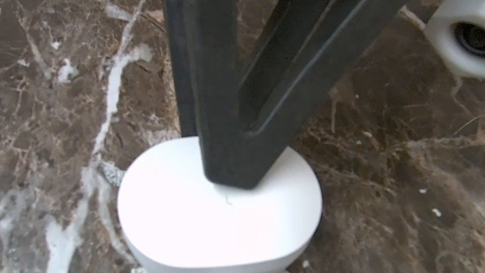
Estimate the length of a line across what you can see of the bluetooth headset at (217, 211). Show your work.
Physical size ≈ 5.8 cm
Edge pixels: (117, 211), (321, 211)
Apparent size = 321 − 117 = 204 px
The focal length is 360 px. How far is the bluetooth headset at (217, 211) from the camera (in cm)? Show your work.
Distance from the camera = focal length × physical size ÷ apparent size = 360 × 5.8 ÷ 204 = 10.2 cm
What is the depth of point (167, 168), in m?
0.102
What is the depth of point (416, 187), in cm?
14.2
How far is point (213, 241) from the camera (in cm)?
9.5
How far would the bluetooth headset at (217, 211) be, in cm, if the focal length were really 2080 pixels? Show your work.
Distance from the camera = focal length × physical size ÷ apparent size = 2080 × 5.8 ÷ 204 = 59.1 cm
